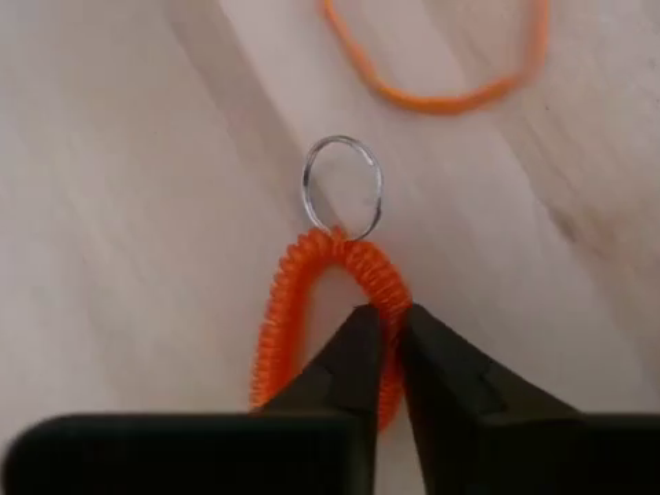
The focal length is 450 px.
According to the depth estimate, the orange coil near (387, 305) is 0.097 meters from the camera.
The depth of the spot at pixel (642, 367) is 0.090 meters.
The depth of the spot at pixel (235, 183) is 0.105 meters.
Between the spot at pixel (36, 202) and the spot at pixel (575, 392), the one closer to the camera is the spot at pixel (575, 392).
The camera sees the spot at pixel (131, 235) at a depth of 0.109 meters.
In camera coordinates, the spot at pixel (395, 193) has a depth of 0.099 meters.
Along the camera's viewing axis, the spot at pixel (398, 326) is 0.098 meters out.
